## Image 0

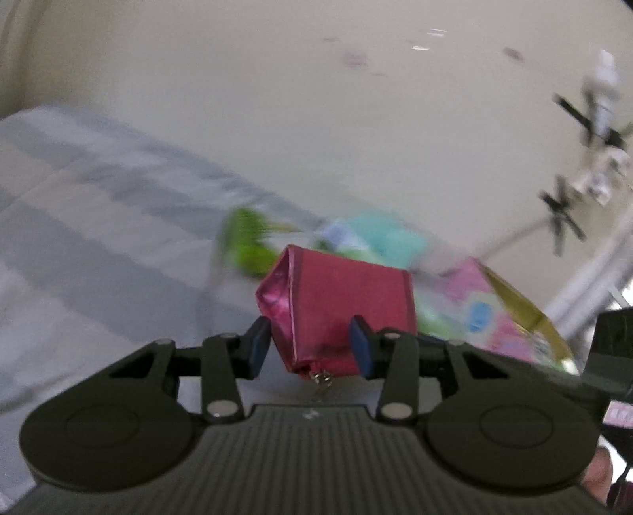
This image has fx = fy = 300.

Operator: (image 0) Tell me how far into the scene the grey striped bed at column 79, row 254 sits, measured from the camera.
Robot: About 6.4 inches
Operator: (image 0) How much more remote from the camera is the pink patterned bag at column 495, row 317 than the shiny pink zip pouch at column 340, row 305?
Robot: About 7.1 inches
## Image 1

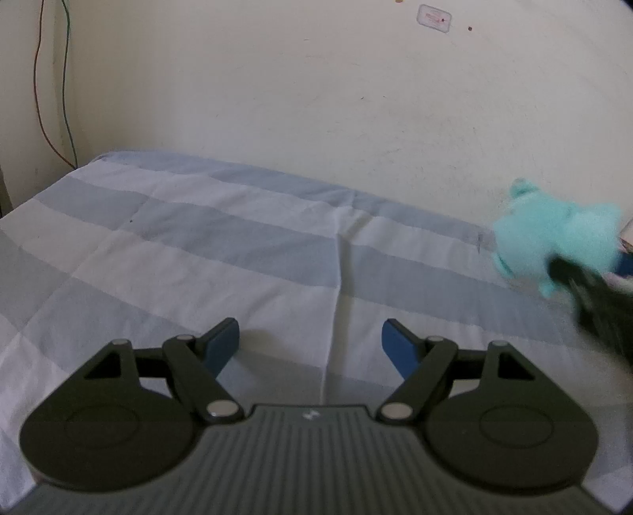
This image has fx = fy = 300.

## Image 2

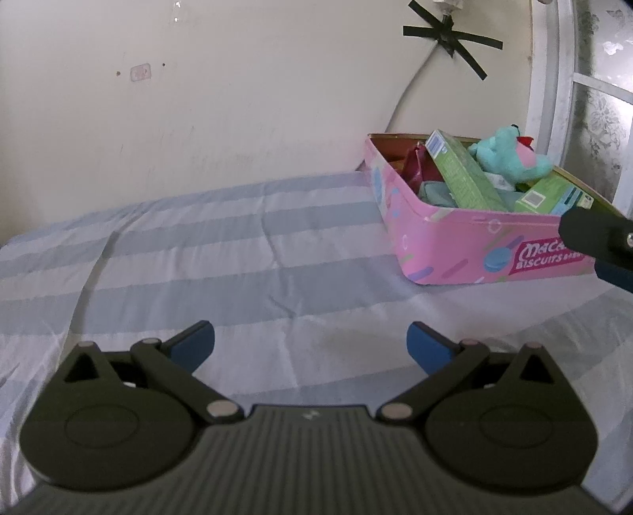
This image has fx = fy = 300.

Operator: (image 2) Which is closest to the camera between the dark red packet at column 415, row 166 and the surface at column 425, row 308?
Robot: The surface at column 425, row 308
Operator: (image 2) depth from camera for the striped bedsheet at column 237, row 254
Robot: About 11.3 inches
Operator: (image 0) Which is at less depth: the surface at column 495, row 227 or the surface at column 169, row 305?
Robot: The surface at column 169, row 305
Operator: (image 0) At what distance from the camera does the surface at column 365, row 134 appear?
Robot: About 15.3 inches
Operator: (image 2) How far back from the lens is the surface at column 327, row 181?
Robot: About 17.4 inches
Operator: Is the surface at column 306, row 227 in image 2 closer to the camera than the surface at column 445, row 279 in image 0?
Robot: Yes
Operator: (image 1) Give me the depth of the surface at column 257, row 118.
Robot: About 12.3 inches
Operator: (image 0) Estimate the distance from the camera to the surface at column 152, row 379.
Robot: About 2.7 inches
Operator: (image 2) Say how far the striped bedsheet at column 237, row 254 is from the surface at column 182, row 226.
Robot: About 4.4 inches
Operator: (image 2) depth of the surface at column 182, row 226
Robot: About 13.7 inches
